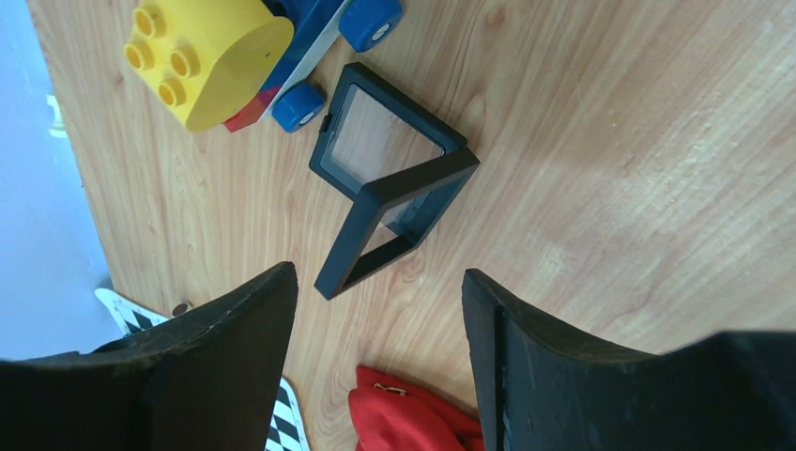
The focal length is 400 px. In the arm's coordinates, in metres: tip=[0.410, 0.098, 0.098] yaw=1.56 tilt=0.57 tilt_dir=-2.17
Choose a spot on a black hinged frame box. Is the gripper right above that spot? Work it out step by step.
Black hinged frame box: pixel (390, 178)
Where the gripper would land: (445, 194)
Error right in the picture ≈ -0.005 m
Error up in the picture ≈ 0.028 m
Picture right, in the arm's axes = (cos(yaw), sin(yaw)) = (cos(1.56), sin(1.56)) = (0.011, 1.000)
Picture up, in the arm's axes = (-sin(yaw), cos(yaw)) = (-1.000, 0.011)
Move = error right * picture right + error up * picture up = -0.005 * (0.011, 1.000) + 0.028 * (-1.000, 0.011) = (-0.028, -0.005) m
New position = tip + move = (0.410, 0.098) + (-0.028, -0.005) = (0.382, 0.093) m
Distance to move = sqrt((-0.028)^2 + (-0.005)^2) = 0.028 m
Lined up (within 0.02 m)? 0.028 >= 0.02, so no
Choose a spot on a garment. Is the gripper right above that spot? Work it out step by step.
Garment: pixel (413, 418)
Where the gripper would land: (445, 194)
Error right in the picture ≈ -0.008 m
Error up in the picture ≈ -0.173 m
Picture right, in the arm's axes = (cos(yaw), sin(yaw)) = (cos(1.56), sin(1.56)) = (0.011, 1.000)
Picture up, in the arm's axes = (-sin(yaw), cos(yaw)) = (-1.000, 0.011)
Move = error right * picture right + error up * picture up = -0.008 * (0.011, 1.000) + (-0.173) * (-1.000, 0.011) = (0.173, -0.010) m
New position = tip + move = (0.410, 0.098) + (0.173, -0.010) = (0.583, 0.088) m
Distance to move = sqrt(0.173^2 + (-0.010)^2) = 0.173 m
Lined up (within 0.02 m)? 0.173 >= 0.02, so no
